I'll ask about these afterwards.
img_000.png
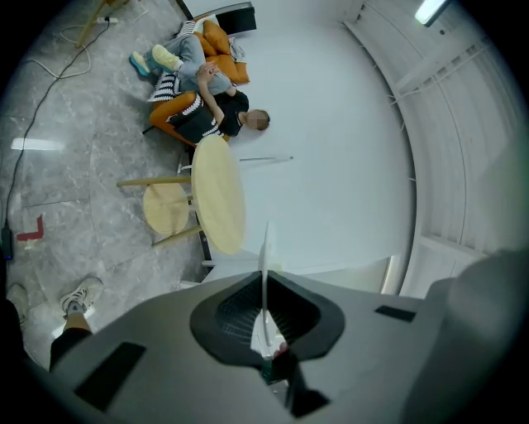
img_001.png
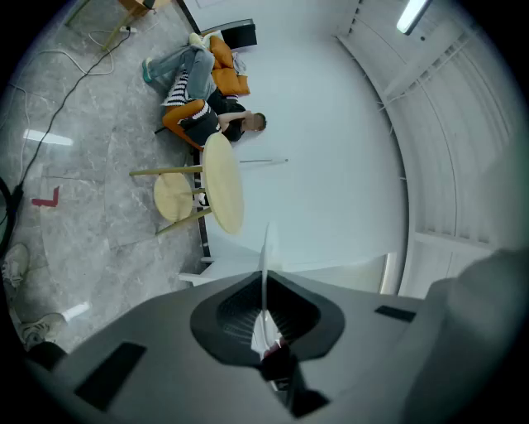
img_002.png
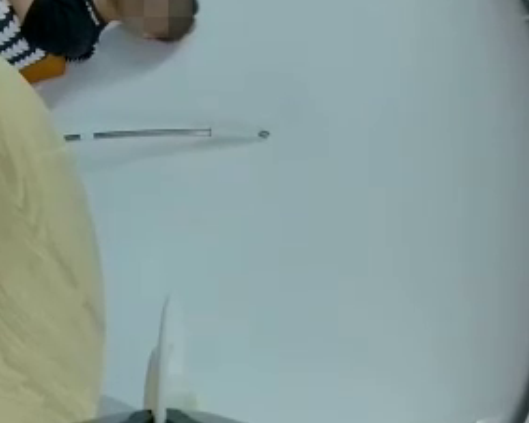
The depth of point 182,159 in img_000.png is 110.4 centimetres.
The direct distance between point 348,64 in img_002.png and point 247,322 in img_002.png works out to 88.1 centimetres.
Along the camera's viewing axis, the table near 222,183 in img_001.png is 57.2 centimetres out.
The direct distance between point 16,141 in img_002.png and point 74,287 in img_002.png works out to 23.1 centimetres.
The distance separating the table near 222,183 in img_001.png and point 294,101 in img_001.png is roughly 143.2 centimetres.
